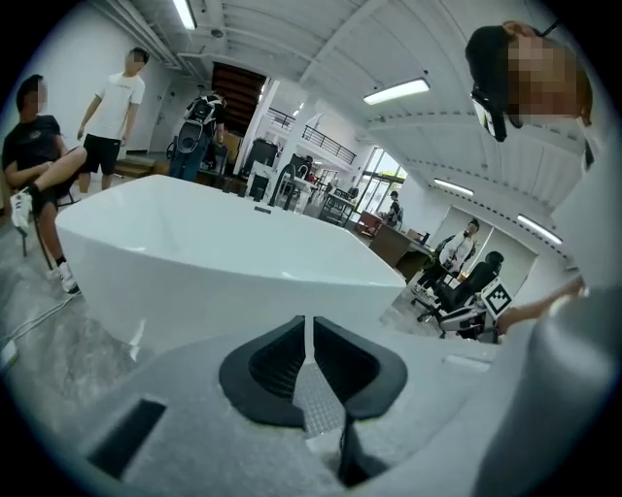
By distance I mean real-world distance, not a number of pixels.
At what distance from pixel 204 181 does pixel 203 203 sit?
2599mm

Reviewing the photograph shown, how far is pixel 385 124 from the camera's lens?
244.2cm

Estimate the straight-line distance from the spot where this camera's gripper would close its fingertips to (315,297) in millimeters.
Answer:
366

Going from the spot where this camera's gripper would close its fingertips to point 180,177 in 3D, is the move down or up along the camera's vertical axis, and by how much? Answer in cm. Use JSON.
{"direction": "up", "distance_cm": 109.3}

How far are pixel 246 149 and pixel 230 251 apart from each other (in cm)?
306.3

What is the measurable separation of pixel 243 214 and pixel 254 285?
644mm

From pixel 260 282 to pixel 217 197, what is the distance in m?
0.708

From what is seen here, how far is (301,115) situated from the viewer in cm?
243.8

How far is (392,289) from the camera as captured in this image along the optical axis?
24.56 inches

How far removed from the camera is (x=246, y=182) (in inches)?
112.43

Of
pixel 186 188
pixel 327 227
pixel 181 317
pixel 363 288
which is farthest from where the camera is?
pixel 327 227

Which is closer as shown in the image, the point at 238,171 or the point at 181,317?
the point at 181,317

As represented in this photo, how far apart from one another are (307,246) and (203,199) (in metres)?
0.765

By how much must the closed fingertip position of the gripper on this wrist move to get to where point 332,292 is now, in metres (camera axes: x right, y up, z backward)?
(0.067, -0.106, -0.363)

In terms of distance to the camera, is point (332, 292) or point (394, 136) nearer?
point (332, 292)

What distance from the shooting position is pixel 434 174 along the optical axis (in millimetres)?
3307

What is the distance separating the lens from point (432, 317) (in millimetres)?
1650

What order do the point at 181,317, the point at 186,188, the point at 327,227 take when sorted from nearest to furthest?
the point at 181,317 → the point at 186,188 → the point at 327,227

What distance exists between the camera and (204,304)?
34.9cm

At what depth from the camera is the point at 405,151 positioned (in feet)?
11.285

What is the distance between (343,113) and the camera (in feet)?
8.730

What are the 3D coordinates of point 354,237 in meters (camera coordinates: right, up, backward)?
(0.346, 0.061, -1.134)

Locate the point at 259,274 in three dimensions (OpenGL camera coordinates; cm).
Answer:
(-12.7, -7.2, -34.8)

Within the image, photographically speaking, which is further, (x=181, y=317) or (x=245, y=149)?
(x=245, y=149)

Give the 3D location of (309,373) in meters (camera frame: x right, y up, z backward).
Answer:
(-0.005, -0.668, -0.619)

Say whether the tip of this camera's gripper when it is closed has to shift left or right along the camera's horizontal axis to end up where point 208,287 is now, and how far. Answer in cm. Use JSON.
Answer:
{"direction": "left", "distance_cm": 27.1}

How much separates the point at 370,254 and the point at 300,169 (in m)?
2.875
